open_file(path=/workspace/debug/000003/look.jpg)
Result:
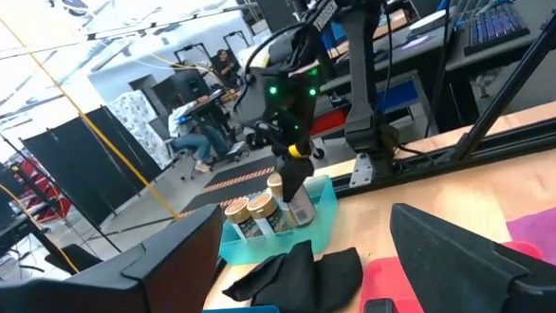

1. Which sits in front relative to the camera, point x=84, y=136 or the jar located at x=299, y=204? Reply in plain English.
Between the jar located at x=299, y=204 and point x=84, y=136, the nearer to the camera turns out to be the jar located at x=299, y=204.
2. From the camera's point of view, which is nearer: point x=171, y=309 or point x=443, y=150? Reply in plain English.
Looking at point x=171, y=309 and point x=443, y=150, what sits nearer the lens is point x=171, y=309.
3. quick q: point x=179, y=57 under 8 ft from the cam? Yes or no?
No
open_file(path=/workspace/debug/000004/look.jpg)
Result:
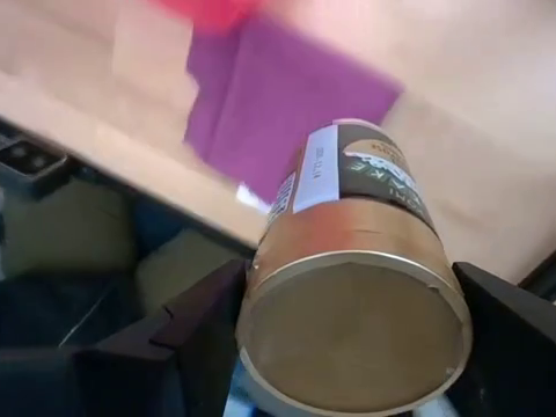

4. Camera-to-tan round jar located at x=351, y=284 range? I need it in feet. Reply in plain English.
The distance between the camera and the tan round jar located at x=351, y=284 comes out to 0.3 ft.
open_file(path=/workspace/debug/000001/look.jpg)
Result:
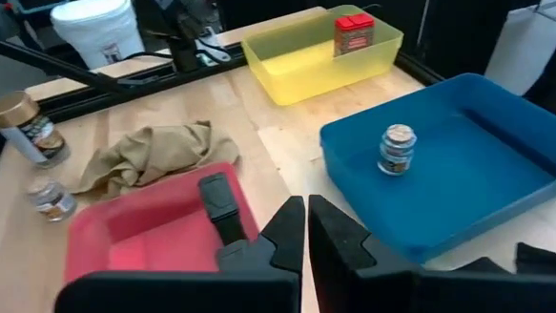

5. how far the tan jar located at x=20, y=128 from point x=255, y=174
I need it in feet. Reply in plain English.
Point x=255, y=174 lies at a distance from the tan jar located at x=20, y=128 of about 1.1 ft.
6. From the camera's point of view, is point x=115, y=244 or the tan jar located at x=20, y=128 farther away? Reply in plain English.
Out of the tan jar located at x=20, y=128 and point x=115, y=244, the one further from the camera is the tan jar located at x=20, y=128.
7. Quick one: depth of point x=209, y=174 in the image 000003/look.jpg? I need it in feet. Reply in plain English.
In camera coordinates, point x=209, y=174 in the image 000003/look.jpg has a depth of 15.2 ft.
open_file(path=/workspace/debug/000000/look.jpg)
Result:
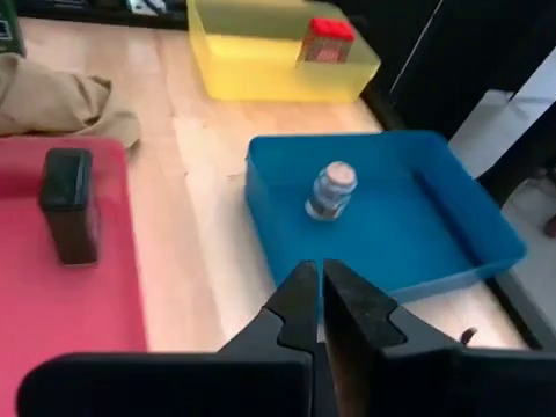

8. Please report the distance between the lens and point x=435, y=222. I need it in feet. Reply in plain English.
The photo places point x=435, y=222 at a depth of 1.5 ft.
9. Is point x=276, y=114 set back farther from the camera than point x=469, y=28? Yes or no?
No
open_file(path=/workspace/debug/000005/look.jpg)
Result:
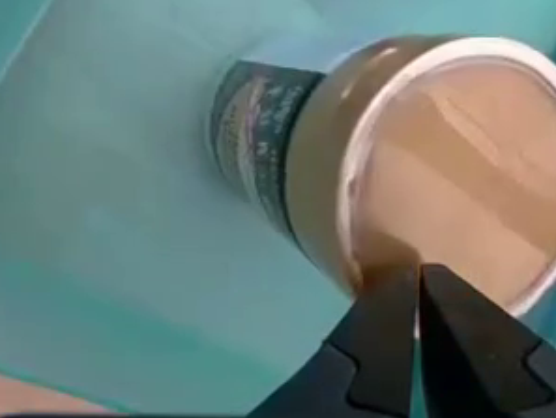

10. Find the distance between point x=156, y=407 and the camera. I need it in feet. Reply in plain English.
Point x=156, y=407 is at a depth of 0.7 ft.
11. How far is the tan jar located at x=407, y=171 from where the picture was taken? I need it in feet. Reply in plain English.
The distance from the camera to the tan jar located at x=407, y=171 is 0.3 ft.
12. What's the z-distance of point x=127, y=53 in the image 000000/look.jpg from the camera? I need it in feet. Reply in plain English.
The scene depth at point x=127, y=53 in the image 000000/look.jpg is 1.7 ft.
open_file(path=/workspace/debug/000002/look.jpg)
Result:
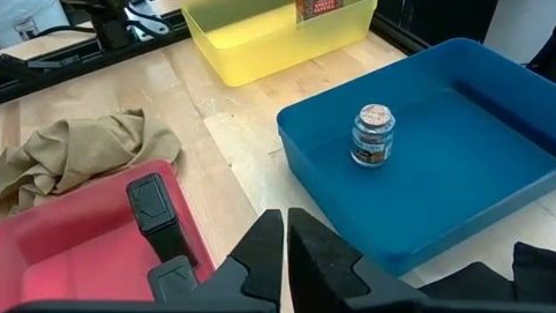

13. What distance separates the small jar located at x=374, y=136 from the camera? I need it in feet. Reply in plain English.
The range from the camera to the small jar located at x=374, y=136 is 1.2 ft.
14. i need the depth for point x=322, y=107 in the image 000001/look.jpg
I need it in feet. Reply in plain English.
The range from the camera to point x=322, y=107 in the image 000001/look.jpg is 1.7 ft.
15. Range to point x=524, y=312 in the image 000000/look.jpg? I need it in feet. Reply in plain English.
The estimated depth of point x=524, y=312 in the image 000000/look.jpg from the camera is 1.3 ft.
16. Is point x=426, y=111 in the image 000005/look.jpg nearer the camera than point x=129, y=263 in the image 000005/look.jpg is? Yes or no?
Yes
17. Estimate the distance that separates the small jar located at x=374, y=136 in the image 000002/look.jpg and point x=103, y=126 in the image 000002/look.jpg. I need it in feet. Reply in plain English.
The direct distance between the small jar located at x=374, y=136 in the image 000002/look.jpg and point x=103, y=126 in the image 000002/look.jpg works out to 0.9 ft.
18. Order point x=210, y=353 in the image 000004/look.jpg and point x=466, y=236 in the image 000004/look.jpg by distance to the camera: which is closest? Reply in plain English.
Comparing point x=210, y=353 in the image 000004/look.jpg with point x=466, y=236 in the image 000004/look.jpg, the nearer to the camera is point x=210, y=353 in the image 000004/look.jpg.
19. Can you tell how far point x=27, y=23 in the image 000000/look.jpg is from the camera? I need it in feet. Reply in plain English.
The scene depth at point x=27, y=23 in the image 000000/look.jpg is 1.6 ft.
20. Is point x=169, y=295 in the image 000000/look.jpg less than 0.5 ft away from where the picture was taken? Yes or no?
No
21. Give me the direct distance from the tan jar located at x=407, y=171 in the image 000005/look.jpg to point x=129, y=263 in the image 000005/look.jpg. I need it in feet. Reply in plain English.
The distance from the tan jar located at x=407, y=171 in the image 000005/look.jpg to point x=129, y=263 in the image 000005/look.jpg is 0.4 ft.
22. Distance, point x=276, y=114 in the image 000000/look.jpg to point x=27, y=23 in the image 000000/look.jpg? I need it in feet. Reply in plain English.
Point x=276, y=114 in the image 000000/look.jpg and point x=27, y=23 in the image 000000/look.jpg sit about 1.2 ft from each other.
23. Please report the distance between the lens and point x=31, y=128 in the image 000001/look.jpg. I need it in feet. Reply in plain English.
The z-distance from the camera to point x=31, y=128 in the image 000001/look.jpg is 1.4 ft.
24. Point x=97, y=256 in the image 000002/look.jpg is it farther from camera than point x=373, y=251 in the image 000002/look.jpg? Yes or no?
Yes
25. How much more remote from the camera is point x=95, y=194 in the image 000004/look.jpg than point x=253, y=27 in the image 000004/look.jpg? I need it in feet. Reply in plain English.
The additional distance from the camera to point x=95, y=194 in the image 000004/look.jpg, beyond point x=253, y=27 in the image 000004/look.jpg, is 1.5 ft.
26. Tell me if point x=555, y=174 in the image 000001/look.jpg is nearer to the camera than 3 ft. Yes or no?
Yes
